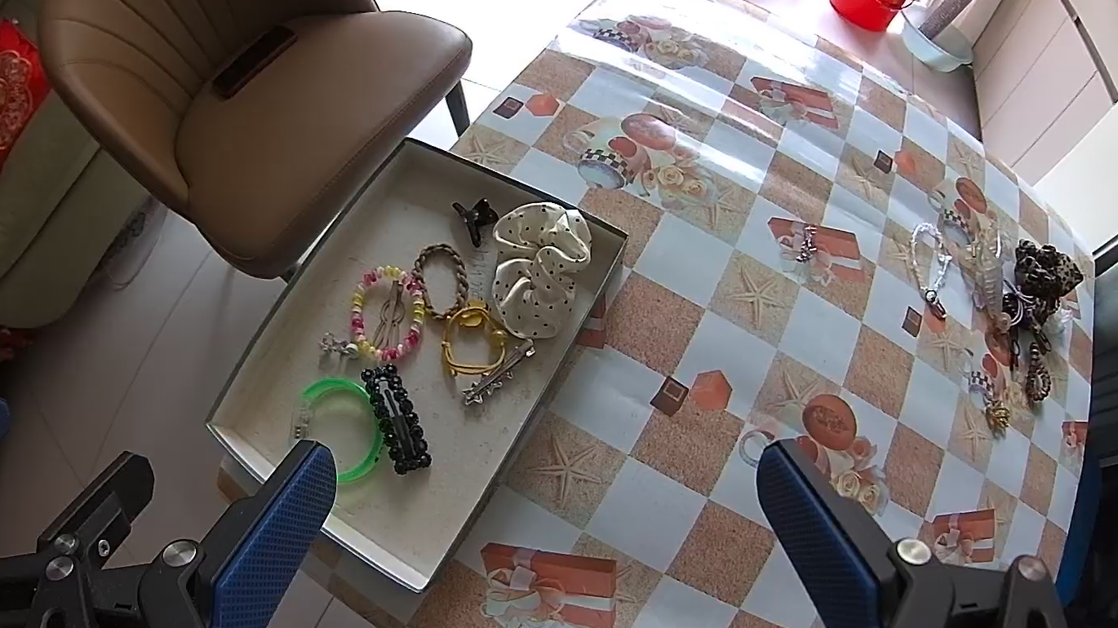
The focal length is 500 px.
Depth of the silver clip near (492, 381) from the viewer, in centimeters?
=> 35.3 centimeters.
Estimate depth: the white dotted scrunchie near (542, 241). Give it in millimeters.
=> 370 millimeters.
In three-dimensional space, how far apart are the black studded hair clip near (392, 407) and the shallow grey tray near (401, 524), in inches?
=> 3.3 inches.
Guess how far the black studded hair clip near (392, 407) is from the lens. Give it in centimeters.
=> 33.8 centimeters.
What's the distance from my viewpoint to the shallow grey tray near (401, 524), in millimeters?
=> 321 millimeters.
